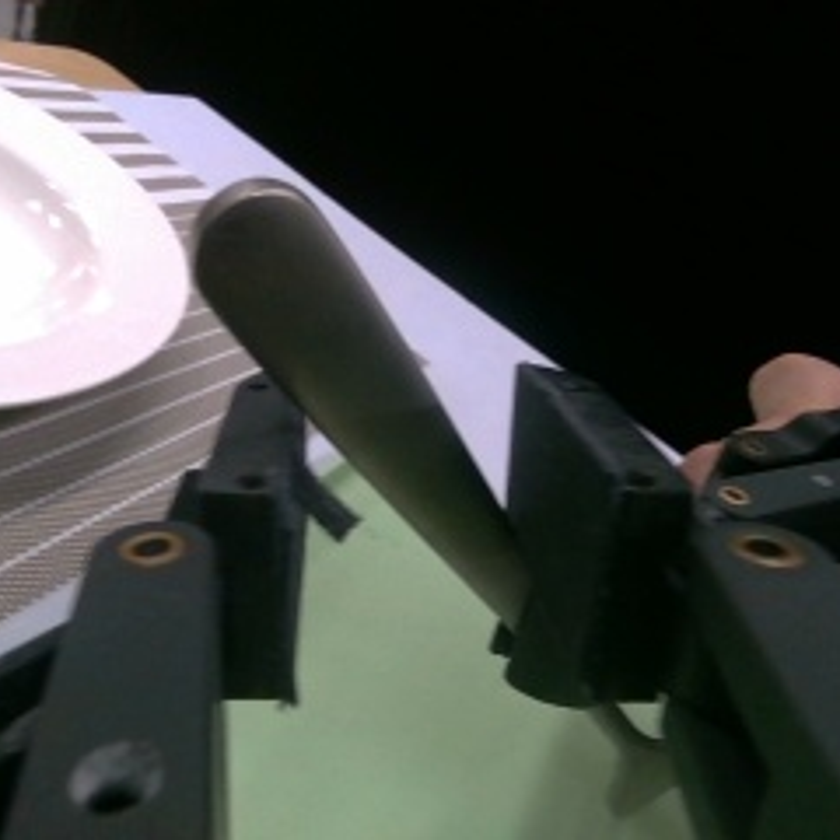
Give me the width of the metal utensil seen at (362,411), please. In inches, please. About 0.5 in.
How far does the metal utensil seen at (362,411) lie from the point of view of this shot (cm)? About 8.4 cm.
